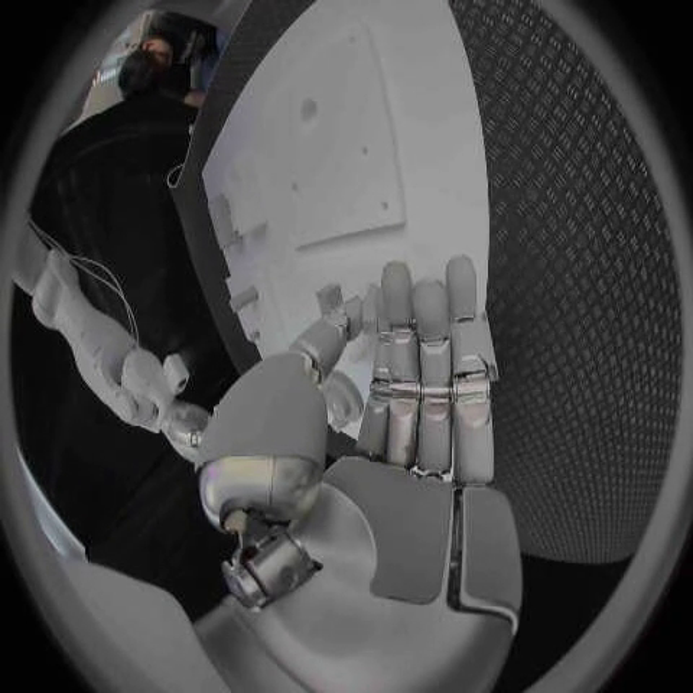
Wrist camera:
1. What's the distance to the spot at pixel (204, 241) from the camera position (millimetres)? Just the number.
361
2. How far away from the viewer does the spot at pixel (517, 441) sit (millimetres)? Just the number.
126
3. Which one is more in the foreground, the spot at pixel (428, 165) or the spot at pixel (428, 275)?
spot at pixel (428, 165)
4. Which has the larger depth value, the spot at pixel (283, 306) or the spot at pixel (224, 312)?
spot at pixel (224, 312)
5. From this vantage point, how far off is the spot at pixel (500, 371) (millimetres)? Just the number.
122
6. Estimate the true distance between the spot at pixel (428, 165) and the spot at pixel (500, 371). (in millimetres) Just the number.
126
